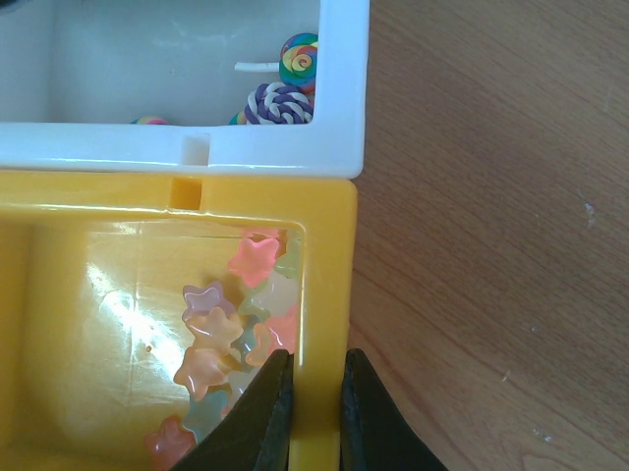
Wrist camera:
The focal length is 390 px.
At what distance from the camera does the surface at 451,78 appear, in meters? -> Around 0.149 meters.
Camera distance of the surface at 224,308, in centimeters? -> Around 15.1 centimeters.
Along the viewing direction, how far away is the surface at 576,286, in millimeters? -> Its depth is about 136 millimeters.
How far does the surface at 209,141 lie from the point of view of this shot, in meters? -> About 0.082 meters.
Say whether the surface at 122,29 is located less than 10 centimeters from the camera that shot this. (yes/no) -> no
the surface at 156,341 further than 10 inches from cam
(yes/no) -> no
